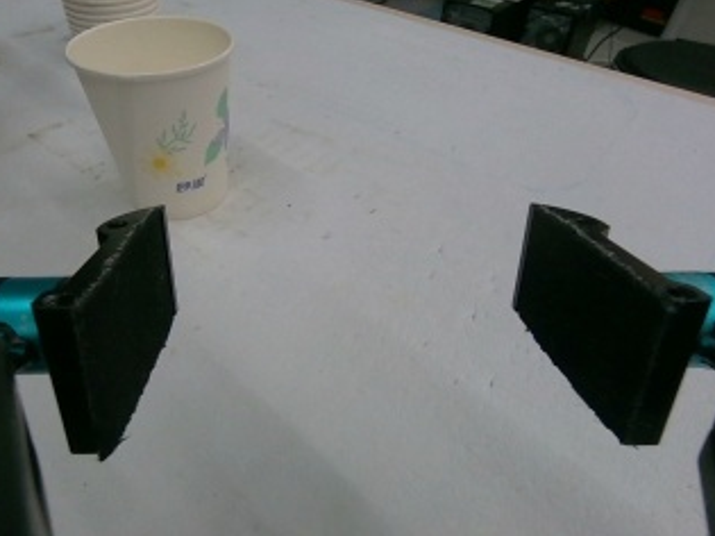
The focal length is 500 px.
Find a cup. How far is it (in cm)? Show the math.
Location: (178, 162)
Opposite edges: (96, 116), (228, 116)
Span in pixels = 228 - 96 = 132 px
True span ≈ 5.8 cm
Distance from the camera = focal length × true span / span in pixels = 500 × 5.8 / 132 = 22.0 cm
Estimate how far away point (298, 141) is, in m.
0.312
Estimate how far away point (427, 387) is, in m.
0.186
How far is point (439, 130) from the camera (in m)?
0.326
